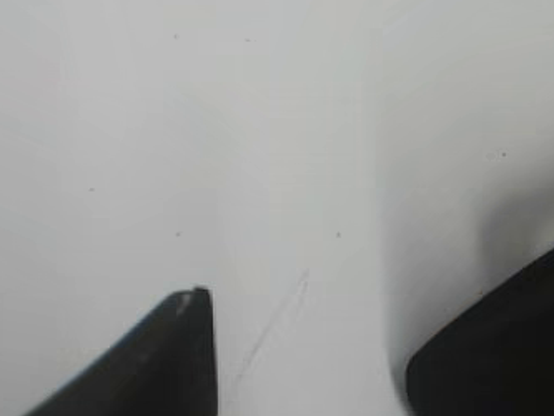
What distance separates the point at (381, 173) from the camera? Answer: 33.9 centimetres
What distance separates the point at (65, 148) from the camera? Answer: 31.6 centimetres
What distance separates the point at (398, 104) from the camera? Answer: 35.7 centimetres
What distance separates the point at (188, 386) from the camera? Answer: 10.9 centimetres
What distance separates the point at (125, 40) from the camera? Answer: 34.4 centimetres
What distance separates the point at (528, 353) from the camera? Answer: 24.0 centimetres
